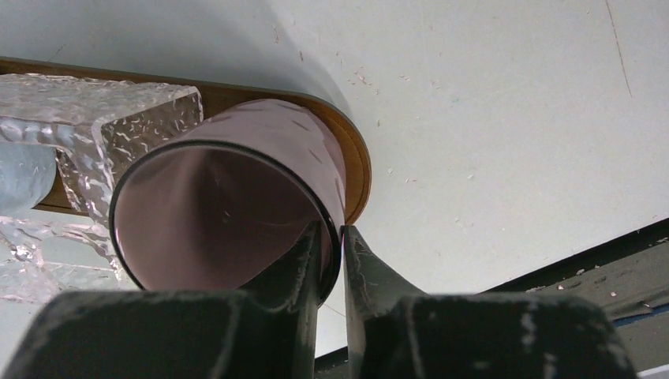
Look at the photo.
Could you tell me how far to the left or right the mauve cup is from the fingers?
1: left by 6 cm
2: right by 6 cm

1

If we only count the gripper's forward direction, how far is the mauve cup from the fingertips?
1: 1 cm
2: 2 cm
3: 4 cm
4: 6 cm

3

